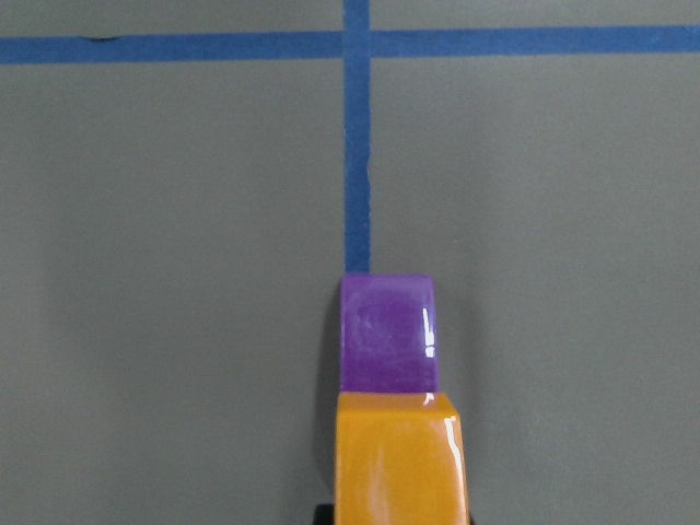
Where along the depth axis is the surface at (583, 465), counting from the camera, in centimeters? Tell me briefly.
The z-distance from the camera to the surface at (583, 465) is 19 cm.
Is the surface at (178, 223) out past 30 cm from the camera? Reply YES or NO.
NO
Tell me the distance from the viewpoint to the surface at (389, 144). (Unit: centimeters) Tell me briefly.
Measured from the camera, the surface at (389, 144) is 19 cm away.
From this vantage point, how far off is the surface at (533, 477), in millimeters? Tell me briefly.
The surface at (533, 477) appears at a camera distance of 194 mm.
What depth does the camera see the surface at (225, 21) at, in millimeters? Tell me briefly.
Looking through the camera, the surface at (225, 21) is about 191 mm away.
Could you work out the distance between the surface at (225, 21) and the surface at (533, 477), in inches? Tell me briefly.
The estimated distance from the surface at (533, 477) to the surface at (225, 21) is 8 in.
